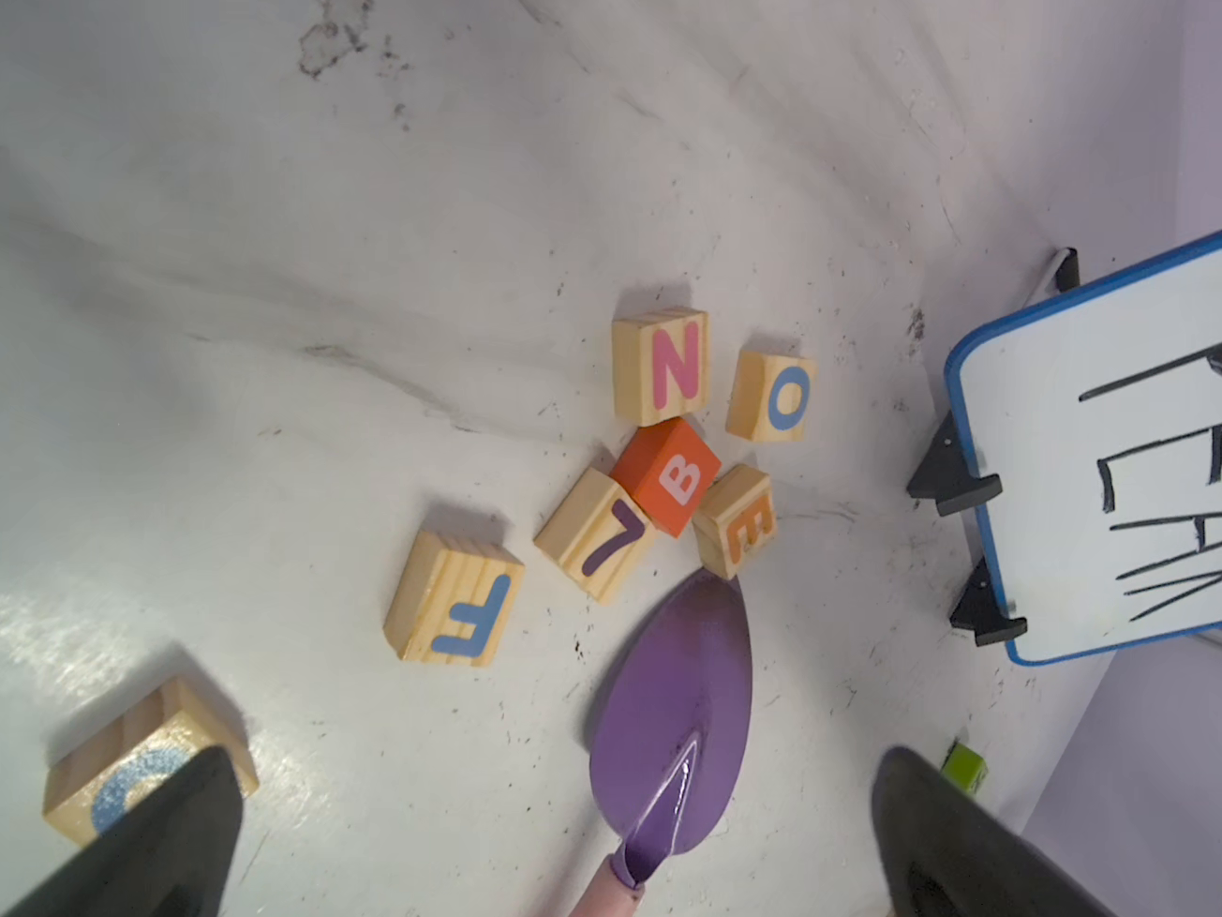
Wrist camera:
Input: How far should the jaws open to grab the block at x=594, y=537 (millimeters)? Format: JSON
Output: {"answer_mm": 31}
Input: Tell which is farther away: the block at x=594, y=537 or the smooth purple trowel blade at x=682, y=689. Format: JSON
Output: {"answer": "smooth purple trowel blade"}
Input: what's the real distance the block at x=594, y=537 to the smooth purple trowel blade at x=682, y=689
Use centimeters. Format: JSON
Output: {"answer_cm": 7.7}
